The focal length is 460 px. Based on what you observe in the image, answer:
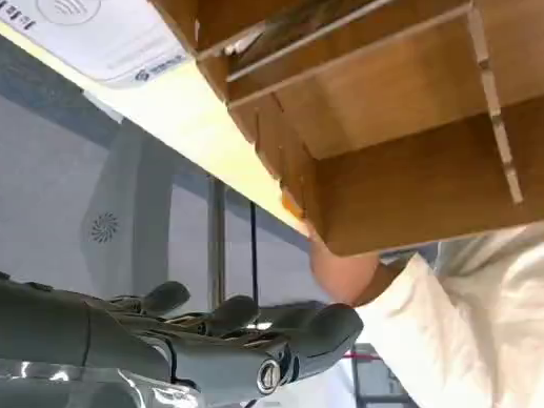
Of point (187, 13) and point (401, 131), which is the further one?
point (401, 131)

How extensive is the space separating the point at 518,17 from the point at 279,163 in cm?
11.7

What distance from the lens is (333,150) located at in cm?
26.9

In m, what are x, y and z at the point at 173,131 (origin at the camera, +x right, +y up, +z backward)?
(-0.082, 0.060, -0.372)

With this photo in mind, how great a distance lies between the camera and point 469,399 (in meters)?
0.605

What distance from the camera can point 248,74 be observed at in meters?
0.194

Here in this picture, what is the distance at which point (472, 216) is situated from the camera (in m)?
0.225

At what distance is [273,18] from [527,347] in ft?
2.023

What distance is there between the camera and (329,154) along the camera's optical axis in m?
0.272

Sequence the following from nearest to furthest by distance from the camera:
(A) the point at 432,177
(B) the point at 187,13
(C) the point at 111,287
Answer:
(B) the point at 187,13
(A) the point at 432,177
(C) the point at 111,287

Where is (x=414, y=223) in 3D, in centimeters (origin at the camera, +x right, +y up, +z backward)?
(7.0, -1.0, -23.7)

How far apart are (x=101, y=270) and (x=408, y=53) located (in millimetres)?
1190

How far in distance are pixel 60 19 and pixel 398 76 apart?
16.9cm

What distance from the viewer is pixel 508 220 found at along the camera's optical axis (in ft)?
0.712

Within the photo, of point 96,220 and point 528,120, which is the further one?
point 96,220

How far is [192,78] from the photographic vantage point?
1.010ft

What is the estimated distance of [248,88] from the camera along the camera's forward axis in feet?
0.631

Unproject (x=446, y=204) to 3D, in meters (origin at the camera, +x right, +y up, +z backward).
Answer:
(0.085, 0.000, -0.233)

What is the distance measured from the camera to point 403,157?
0.826ft

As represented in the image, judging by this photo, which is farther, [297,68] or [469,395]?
[469,395]

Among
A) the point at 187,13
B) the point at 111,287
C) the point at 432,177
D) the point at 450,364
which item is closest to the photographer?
the point at 187,13

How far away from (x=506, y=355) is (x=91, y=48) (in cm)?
62.7

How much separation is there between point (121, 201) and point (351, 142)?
115.0 cm
